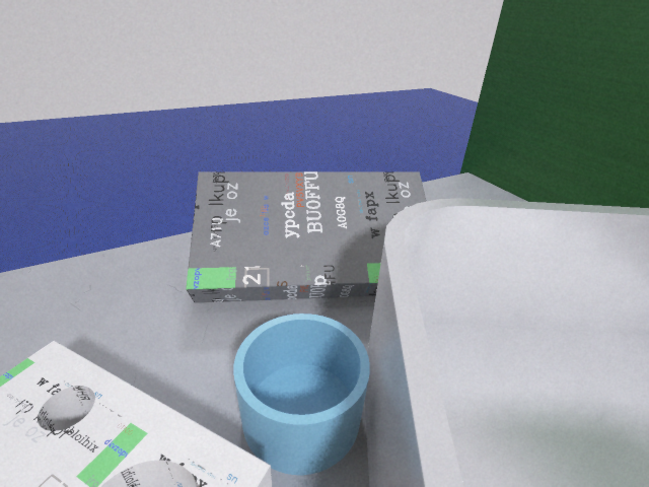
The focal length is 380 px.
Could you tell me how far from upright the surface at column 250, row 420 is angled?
1°
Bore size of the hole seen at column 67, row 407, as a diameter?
2.0cm
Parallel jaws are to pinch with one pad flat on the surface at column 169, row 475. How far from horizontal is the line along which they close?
0°
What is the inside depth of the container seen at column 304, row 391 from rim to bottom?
3.5cm
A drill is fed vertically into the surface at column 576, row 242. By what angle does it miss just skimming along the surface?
0°
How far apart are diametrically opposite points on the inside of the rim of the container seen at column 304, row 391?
5.4cm
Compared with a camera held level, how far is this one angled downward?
33°
